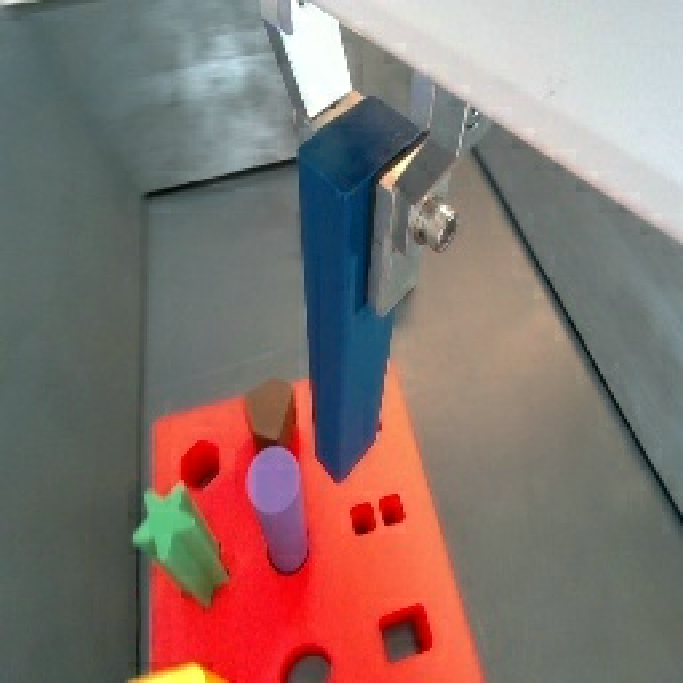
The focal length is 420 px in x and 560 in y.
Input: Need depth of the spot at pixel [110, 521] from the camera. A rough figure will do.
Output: approximately 0.37 m
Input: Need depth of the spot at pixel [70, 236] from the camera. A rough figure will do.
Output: approximately 0.46 m
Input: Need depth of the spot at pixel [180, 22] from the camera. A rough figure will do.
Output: approximately 0.58 m
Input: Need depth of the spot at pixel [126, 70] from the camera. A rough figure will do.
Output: approximately 0.57 m
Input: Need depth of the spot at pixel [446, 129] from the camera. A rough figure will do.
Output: approximately 0.10 m
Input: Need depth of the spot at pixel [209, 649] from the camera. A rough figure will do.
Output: approximately 0.30 m
